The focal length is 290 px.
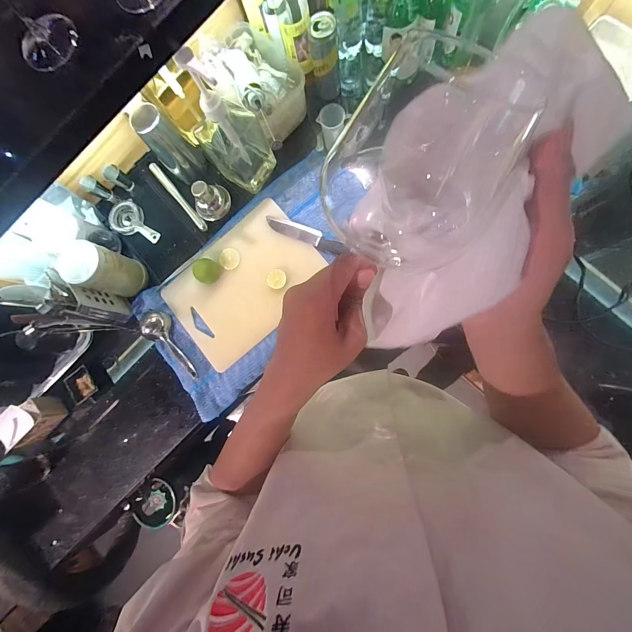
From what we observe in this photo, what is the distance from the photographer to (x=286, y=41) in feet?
1.94

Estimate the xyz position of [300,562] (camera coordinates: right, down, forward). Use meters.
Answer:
(-0.010, 0.169, 0.196)

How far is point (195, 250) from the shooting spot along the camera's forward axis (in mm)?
685

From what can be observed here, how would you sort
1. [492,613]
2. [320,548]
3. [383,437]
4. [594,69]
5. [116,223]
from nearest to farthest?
[594,69] → [492,613] → [320,548] → [383,437] → [116,223]

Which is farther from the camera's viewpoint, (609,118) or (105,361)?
(105,361)

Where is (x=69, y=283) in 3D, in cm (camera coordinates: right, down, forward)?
(-48.7, -6.4, 56.5)

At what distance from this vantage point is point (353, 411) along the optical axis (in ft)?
1.25

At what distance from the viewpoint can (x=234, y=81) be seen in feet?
2.03

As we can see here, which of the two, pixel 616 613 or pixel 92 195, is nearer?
pixel 616 613

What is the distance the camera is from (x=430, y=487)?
246mm

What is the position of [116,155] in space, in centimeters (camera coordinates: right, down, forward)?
(-47.2, -38.0, 67.6)

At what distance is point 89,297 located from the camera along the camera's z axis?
600 millimetres

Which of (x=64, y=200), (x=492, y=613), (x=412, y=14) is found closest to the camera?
(x=492, y=613)

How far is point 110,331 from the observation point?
2.306 feet

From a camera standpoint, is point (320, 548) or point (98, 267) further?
point (98, 267)

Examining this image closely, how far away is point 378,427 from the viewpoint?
0.35m

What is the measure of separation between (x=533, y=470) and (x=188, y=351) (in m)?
0.65

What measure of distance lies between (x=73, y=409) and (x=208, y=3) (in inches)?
34.07

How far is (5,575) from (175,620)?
35.88 inches

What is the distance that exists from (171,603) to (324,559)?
0.12 meters

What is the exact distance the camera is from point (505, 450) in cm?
26.4

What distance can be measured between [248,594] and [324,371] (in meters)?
0.15

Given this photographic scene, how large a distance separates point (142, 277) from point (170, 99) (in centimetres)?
38.8
